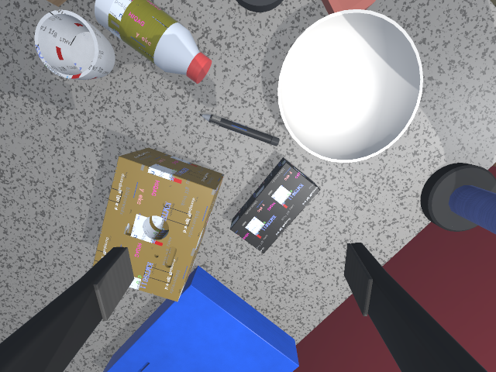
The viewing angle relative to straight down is 15 degrees.
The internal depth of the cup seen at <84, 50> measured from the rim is 40 mm.
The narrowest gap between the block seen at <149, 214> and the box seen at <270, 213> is 30 mm.
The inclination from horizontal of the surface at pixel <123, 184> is 0 degrees.
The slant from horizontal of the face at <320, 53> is 42 degrees.
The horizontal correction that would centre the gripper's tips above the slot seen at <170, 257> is 124 mm.
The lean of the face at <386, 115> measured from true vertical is 37 degrees.
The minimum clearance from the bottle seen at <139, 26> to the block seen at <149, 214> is 94 mm.
